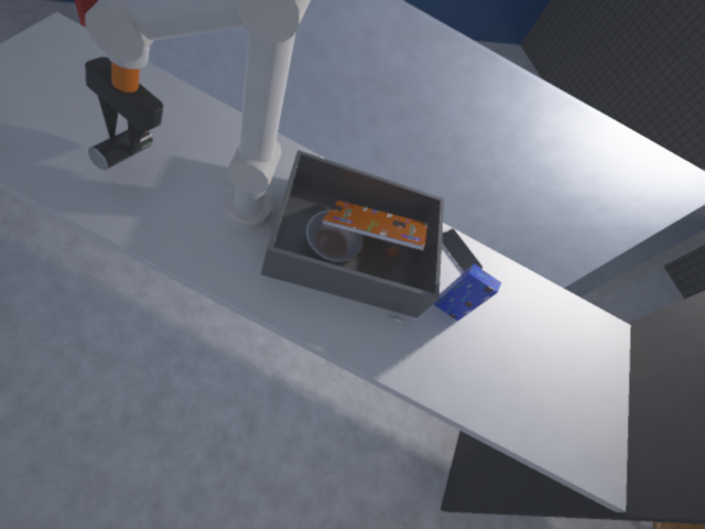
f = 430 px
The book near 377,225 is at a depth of 102.1 cm.
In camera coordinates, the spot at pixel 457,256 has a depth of 119.1 cm.
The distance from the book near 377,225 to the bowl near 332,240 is 13.7 cm.
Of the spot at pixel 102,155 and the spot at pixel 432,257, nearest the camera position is the spot at pixel 102,155.
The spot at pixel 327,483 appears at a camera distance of 168.3 cm.
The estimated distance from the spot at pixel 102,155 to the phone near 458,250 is 90.1 cm.
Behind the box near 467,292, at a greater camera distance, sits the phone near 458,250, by 20.3 cm.
